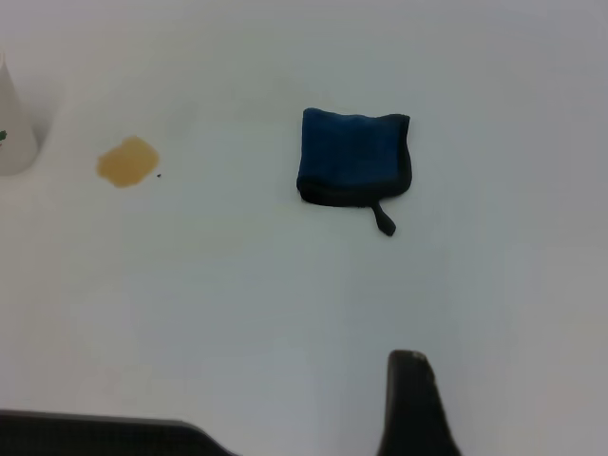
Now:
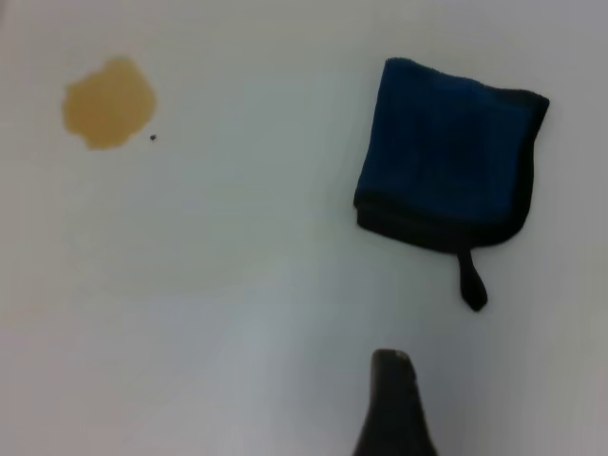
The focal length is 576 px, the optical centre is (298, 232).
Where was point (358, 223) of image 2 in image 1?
[303, 199]
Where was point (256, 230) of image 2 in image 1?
[235, 215]
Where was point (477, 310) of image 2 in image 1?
[390, 235]
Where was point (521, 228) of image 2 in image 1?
[408, 188]
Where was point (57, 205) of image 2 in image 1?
[98, 222]
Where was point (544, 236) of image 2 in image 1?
[424, 188]
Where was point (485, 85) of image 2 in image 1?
[368, 117]
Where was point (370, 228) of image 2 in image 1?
[311, 201]
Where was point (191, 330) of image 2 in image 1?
[199, 278]
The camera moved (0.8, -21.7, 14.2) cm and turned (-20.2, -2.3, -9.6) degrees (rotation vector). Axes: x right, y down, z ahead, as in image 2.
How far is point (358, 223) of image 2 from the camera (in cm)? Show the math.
Match in image 1: (303, 199)
Lens distortion: small
Corrected for the turn = (303, 199) rotated by (20.2, 2.3, 9.6) degrees = (352, -14)
Disparity in y = -14 - 223 = -237 px
Pixels from centre = -14 - 232 = -246 px
Depth = (focal length * move down - pixels from centre * move ahead) / disparity = (576 * (-21.7) - (-246) * 14.2) / (-237) = (-12499.2 - (-3493.2)) / (-237) = -9006 / (-237) = 38.0 cm
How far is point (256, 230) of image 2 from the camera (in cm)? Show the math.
Match in image 1: (235, 215)
Lens distortion: small
Corrected for the turn = (235, 215) rotated by (20.2, 2.3, 9.6) degrees = (276, -8)
Disparity in y = -8 - 230 = -238 px
Pixels from centre = -8 - 232 = -240 px
Depth = (focal length * move down - pixels from centre * move ahead) / disparity = (576 * (-21.7) - (-240) * 14.2) / (-238) = (-12499.2 - (-3408)) / (-238) = -9091.2 / (-238) = 38.2 cm
